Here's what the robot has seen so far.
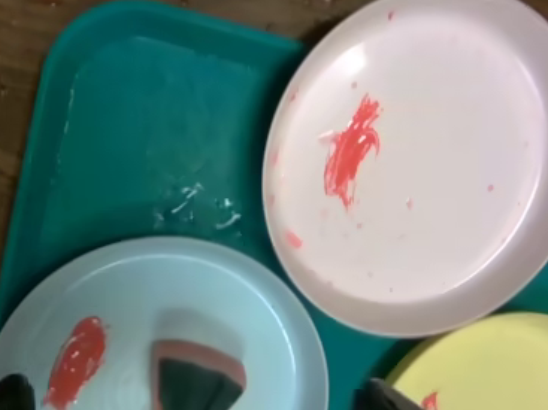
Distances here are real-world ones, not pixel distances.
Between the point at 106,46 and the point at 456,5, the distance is 17.8 centimeters.
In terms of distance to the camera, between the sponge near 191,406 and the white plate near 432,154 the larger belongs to the white plate.
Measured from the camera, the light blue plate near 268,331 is 27.9 centimeters away.
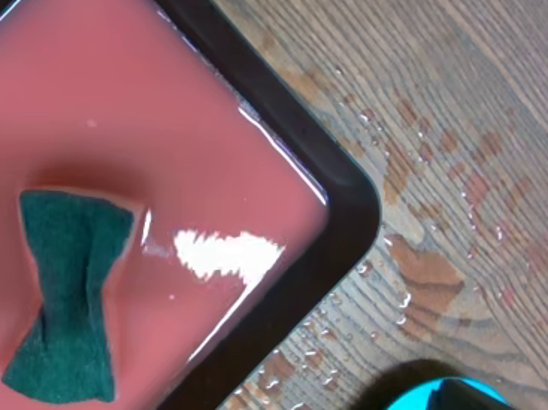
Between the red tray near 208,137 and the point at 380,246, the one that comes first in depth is the red tray near 208,137.
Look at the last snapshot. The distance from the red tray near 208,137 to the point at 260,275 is 7.2 centimeters.
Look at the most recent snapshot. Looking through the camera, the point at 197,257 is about 23.0 centimeters away.
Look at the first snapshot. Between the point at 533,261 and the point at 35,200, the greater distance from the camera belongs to the point at 533,261.
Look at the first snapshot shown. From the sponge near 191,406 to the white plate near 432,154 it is 19.4 centimeters.
